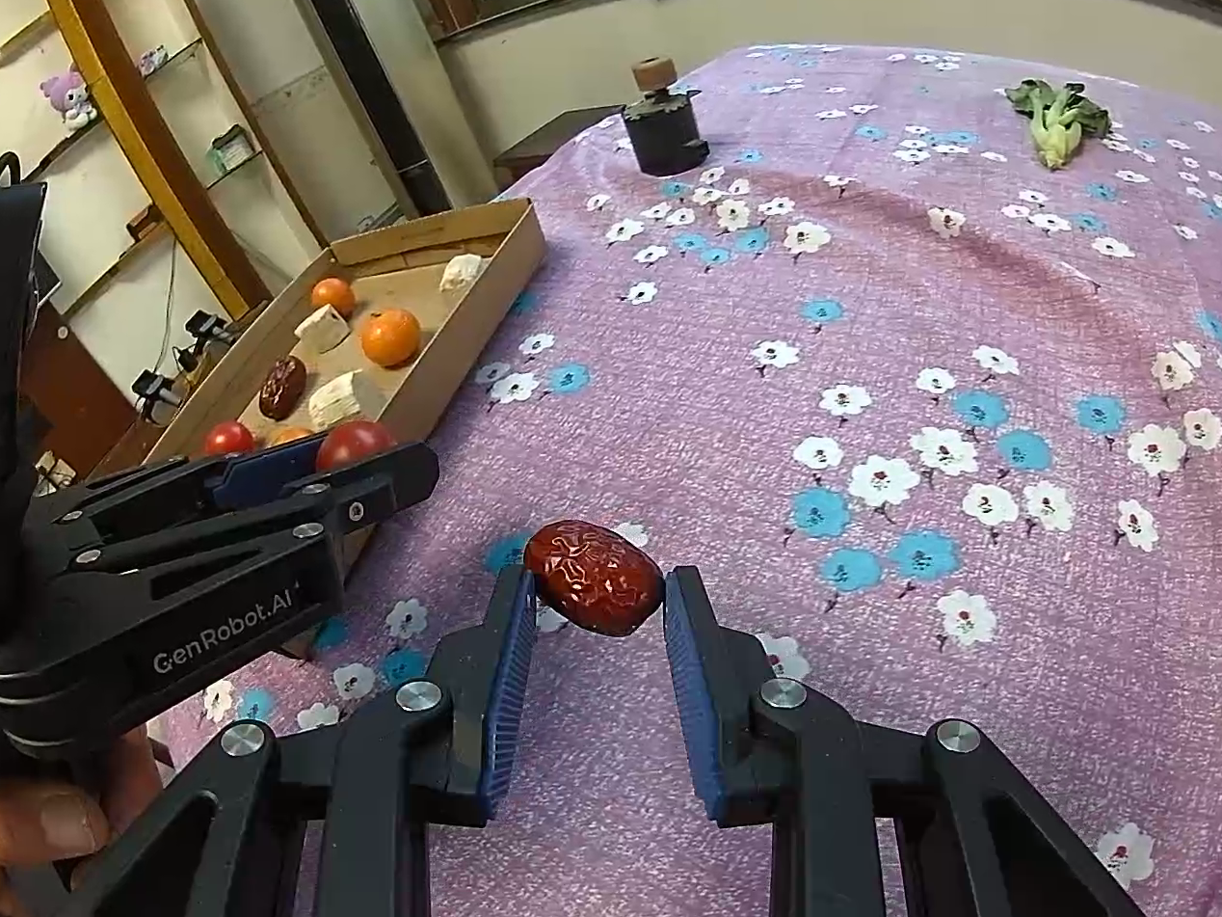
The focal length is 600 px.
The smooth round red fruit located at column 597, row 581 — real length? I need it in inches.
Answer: about 1.2in
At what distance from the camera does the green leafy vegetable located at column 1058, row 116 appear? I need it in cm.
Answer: about 29.8cm
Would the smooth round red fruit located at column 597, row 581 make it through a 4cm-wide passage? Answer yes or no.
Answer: yes
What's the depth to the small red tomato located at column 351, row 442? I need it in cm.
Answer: about 17.3cm
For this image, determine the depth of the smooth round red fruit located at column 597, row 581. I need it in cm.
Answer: about 11.7cm
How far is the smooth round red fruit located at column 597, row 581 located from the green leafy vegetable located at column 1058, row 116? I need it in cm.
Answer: about 47.8cm
